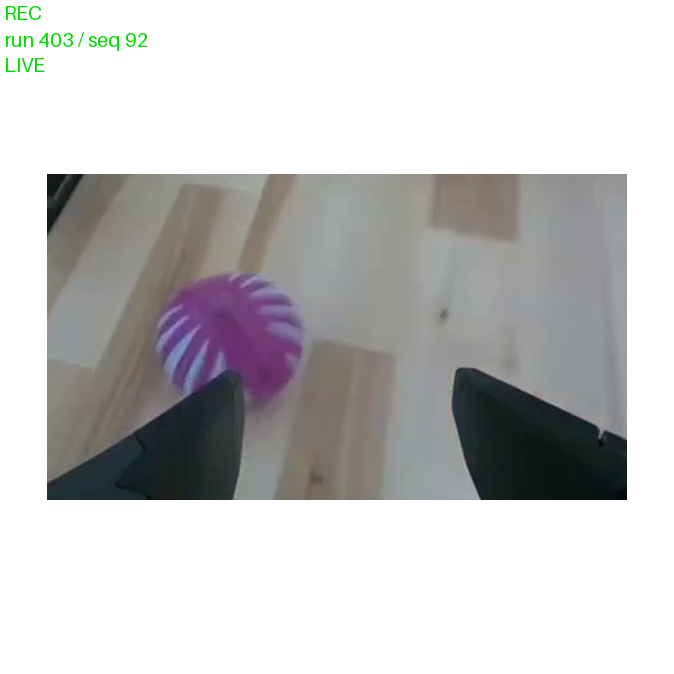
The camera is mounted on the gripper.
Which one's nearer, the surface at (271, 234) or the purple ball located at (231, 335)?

The purple ball located at (231, 335) is in front.

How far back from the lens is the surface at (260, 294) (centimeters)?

It's 18.3 centimetres away.

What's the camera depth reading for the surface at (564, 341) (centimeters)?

Looks like 23.2 centimetres.

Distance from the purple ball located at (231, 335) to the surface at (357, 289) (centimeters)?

That's roughly 8.1 centimetres.

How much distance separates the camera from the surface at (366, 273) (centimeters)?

Its depth is about 24.0 centimetres.

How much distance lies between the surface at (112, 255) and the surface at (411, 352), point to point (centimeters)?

Looks like 15.0 centimetres.

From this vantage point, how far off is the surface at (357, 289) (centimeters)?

The surface at (357, 289) sits about 23.6 centimetres away.

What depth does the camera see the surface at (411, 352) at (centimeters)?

22.3 centimetres from the camera.

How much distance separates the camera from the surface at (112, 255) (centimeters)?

Somewhere near 23.3 centimetres.

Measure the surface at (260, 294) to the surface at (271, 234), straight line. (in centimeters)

The distance is about 7.2 centimetres.

